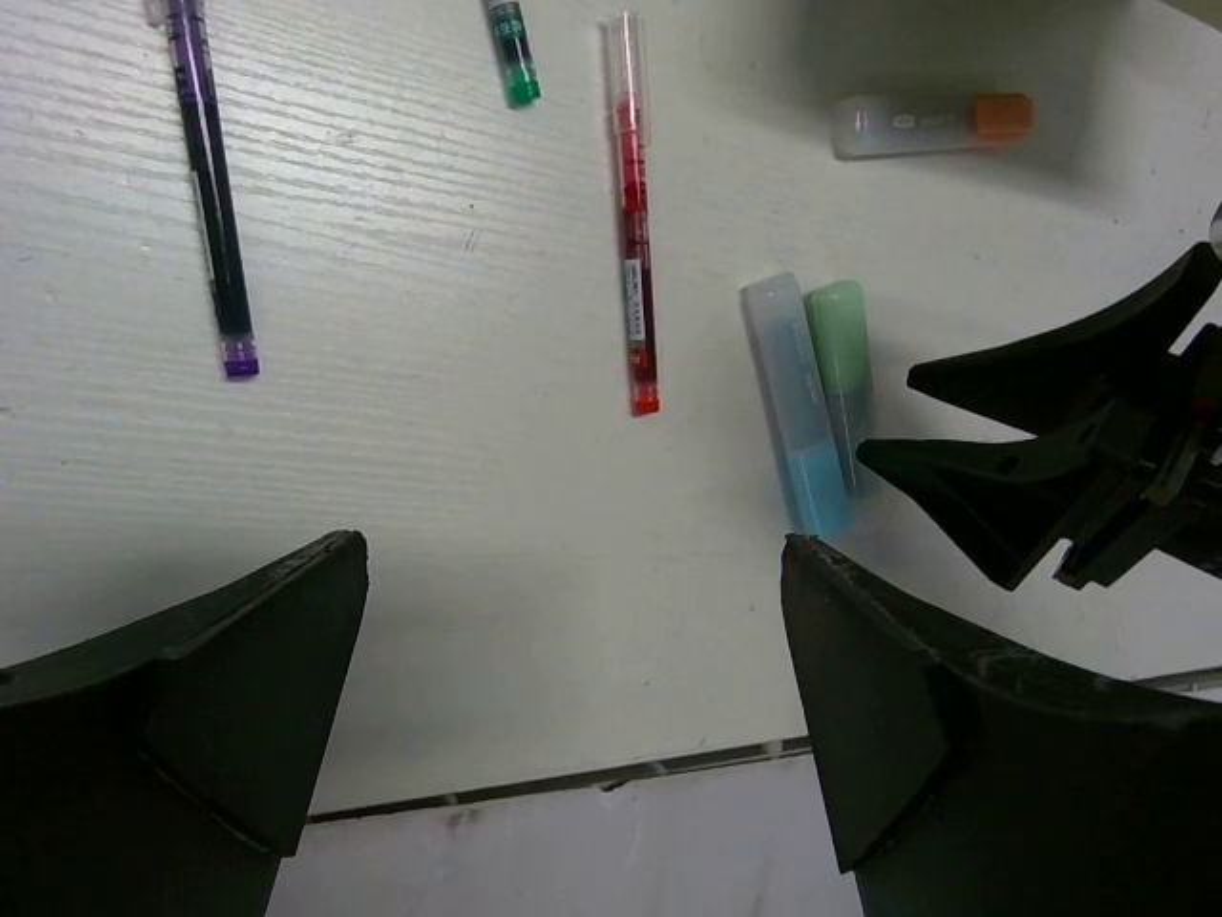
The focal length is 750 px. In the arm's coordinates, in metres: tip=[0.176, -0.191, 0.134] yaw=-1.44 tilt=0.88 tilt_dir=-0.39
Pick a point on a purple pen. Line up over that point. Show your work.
Purple pen: pixel (210, 180)
Going straight down, the gripper lands at: (396, 469)
Error right in the image ≈ -0.052 m
Error up in the image ≈ 0.088 m
Image right, in the arm's axes = (cos(yaw), sin(yaw)) = (cos(-1.44), sin(-1.44)) = (0.130, -0.991)
Image up, in the arm's axes = (-sin(yaw), cos(yaw)) = (0.991, 0.130)
Move = error right × image right + error up × image up = -0.052 × (0.130, -0.991) + 0.088 × (0.991, 0.130) = (0.080, 0.063) m
Goal = tip + move = (0.176, -0.191) + (0.080, 0.063) = (0.256, -0.128) m
Distance to move = √(0.080² + 0.063²) = 0.102 m
Lined up before the move (within 0.02 m)? 0.102 ≥ 0.02, so no
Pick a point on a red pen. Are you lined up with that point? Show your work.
Red pen: pixel (634, 218)
Going straight down, the gripper lands at: (396, 469)
Error right in the image ≈ 0.086 m
Error up in the image ≈ 0.088 m
Image right, in the arm's axes = (cos(yaw), sin(yaw)) = (cos(-1.44), sin(-1.44)) = (0.130, -0.991)
Image up, in the arm's axes = (-sin(yaw), cos(yaw)) = (0.991, 0.130)
Move = error right × image right + error up × image up = 0.086 × (0.130, -0.991) + 0.088 × (0.991, 0.130) = (0.098, -0.074) m
Goal = tip + move = (0.176, -0.191) + (0.098, -0.074) = (0.274, -0.265) m
Distance to move = √(0.098² + (-0.074)²) = 0.123 m
Lined up (within 0.02 m)? 0.123 ≥ 0.02, so no
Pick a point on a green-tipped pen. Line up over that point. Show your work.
Green-tipped pen: pixel (510, 56)
Going straight down, the gripper lands at: (396, 469)
Error right in the image ≈ 0.039 m
Error up in the image ≈ 0.135 m
Image right, in the arm's axes = (cos(yaw), sin(yaw)) = (cos(-1.44), sin(-1.44)) = (0.130, -0.991)
Image up, in the arm's axes = (-sin(yaw), cos(yaw)) = (0.991, 0.130)
Move = error right × image right + error up × image up = 0.039 × (0.130, -0.991) + 0.135 × (0.991, 0.130) = (0.139, -0.021) m
Goal = tip + move = (0.176, -0.191) + (0.139, -0.021) = (0.315, -0.212) m
Distance to move = √(0.139² + (-0.021)²) = 0.141 m
Lined up before the move (within 0.02 m)? 0.141 ≥ 0.02, so no
